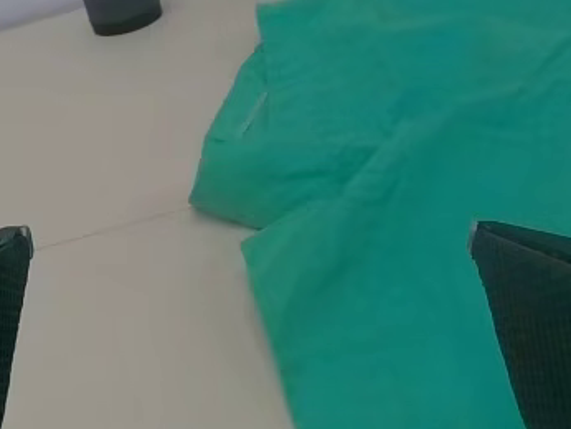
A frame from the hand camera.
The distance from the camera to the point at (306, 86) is 355 mm.
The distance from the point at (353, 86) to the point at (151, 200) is 120 mm.
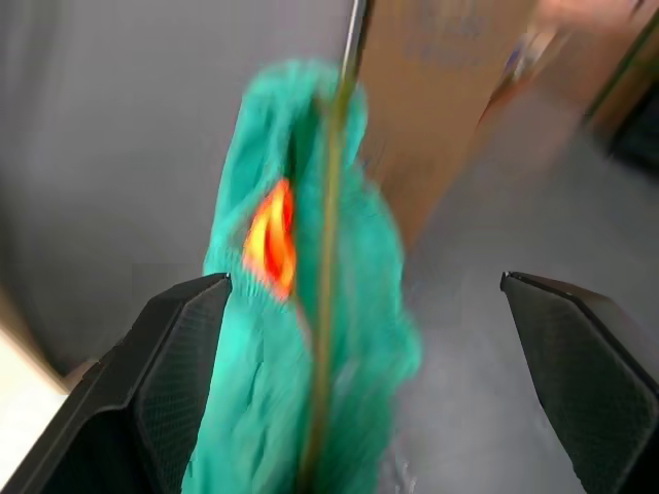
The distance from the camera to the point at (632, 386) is 62 mm.
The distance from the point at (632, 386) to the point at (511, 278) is 47 mm.
